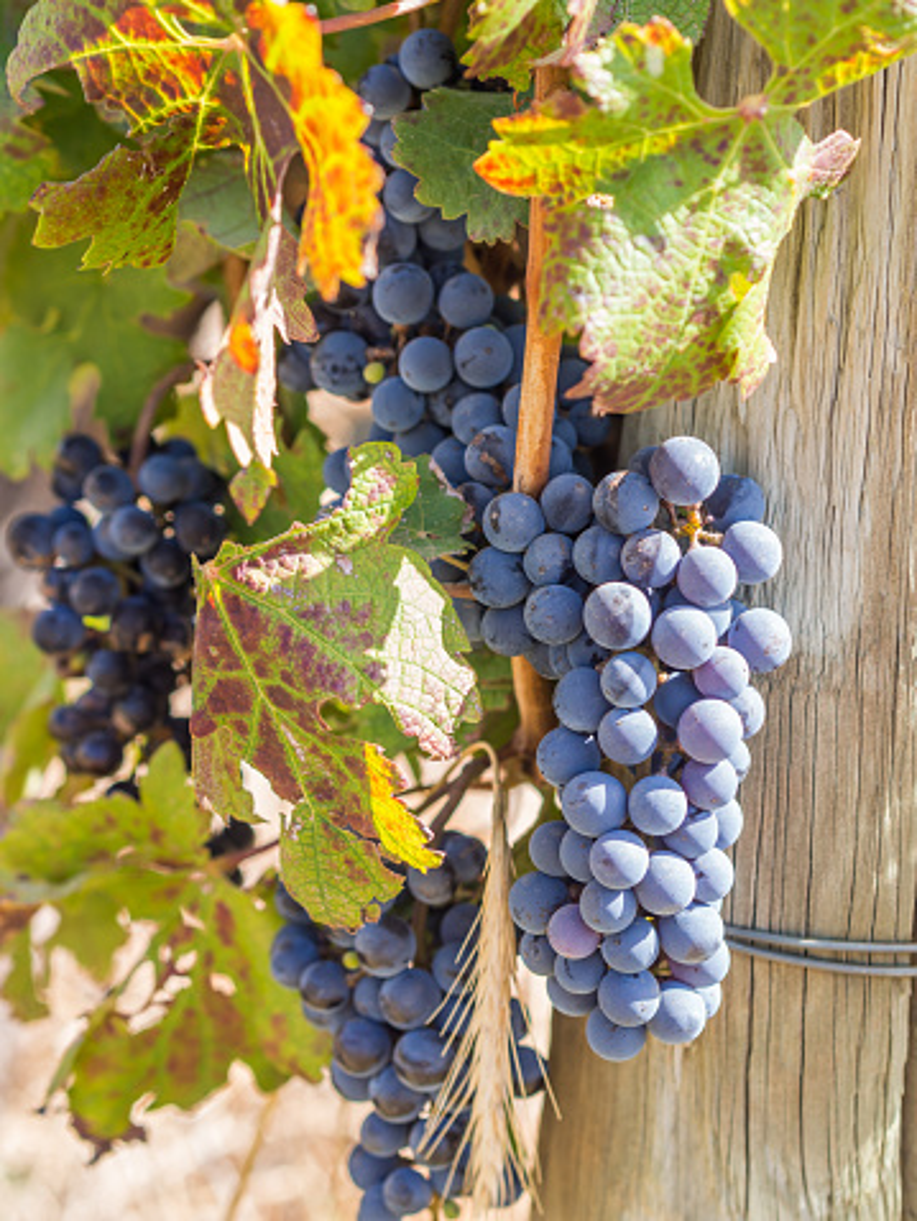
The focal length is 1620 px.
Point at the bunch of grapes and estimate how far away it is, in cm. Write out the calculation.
Position in the image: (634, 724)
Opposite edges: (629, 1056), (639, 453)
Apparent span = sqrt((639 - 629)^2 + (1056 - 453)^2) = 603 px
Real span ≈ 13.0 cm
Distance from the camera = focal length * real span / apparent span = 1620 * 13.0 / 603 = 34.9 cm
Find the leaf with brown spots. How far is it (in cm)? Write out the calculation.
Position in the image: (315, 660)
Opposite edges: (320, 915), (356, 450)
Apparent span = sqrt((356 - 320)^2 + (915 - 450)^2) = 466 px
Real span ≈ 9.9 cm
Distance from the camera = focal length * real span / apparent span = 1620 * 9.9 / 466 = 34.4 cm
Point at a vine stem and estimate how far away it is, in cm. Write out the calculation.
Position in the image: (535, 430)
Opposite edges: (530, 757), (545, 67)
Apparent span = sqrt((545 - 530)^2 + (757 - 67)^2) = 690 px
Real span ≈ 15.3 cm
Distance from the camera = focal length * real span / apparent span = 1620 * 15.3 / 690 = 35.9 cm
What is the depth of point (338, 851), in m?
0.36
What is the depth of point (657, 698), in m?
0.35
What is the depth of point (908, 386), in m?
0.37
